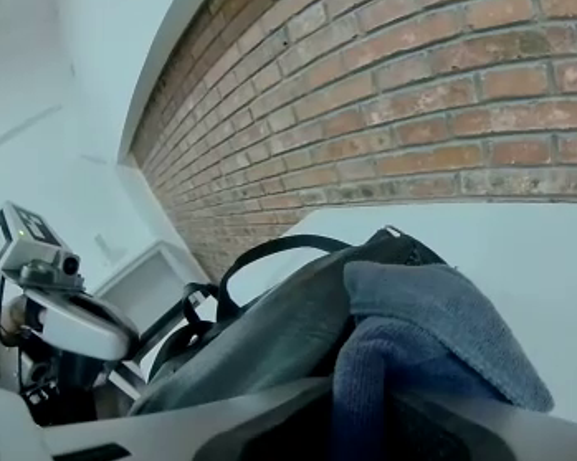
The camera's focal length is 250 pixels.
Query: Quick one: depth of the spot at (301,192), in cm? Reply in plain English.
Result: The spot at (301,192) appears at a camera distance of 78.6 centimetres.
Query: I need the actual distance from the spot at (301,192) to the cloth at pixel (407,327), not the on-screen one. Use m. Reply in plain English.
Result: From the spot at (301,192) to the cloth at pixel (407,327) it is 0.716 metres.
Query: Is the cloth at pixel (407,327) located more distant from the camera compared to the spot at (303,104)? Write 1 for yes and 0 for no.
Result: 0
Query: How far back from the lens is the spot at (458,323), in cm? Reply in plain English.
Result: The spot at (458,323) sits 8.2 centimetres from the camera.
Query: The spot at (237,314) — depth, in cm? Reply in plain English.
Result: The spot at (237,314) lies at roughly 38.1 centimetres from the camera.
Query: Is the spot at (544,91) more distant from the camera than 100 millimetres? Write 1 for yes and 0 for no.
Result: 1
